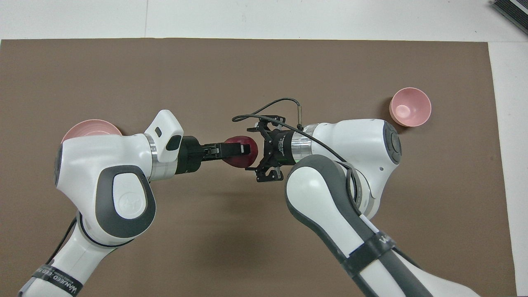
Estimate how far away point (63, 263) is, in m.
0.446
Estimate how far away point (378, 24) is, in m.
0.946
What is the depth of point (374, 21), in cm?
95.1
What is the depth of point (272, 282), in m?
0.825
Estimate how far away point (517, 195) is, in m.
0.867
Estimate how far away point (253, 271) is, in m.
0.827
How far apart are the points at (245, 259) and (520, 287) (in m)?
0.811
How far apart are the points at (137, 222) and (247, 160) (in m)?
0.279
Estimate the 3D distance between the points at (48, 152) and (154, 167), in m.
0.605
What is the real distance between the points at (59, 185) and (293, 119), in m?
0.639
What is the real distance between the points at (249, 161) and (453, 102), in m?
0.711
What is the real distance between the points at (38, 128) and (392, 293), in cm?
104.7
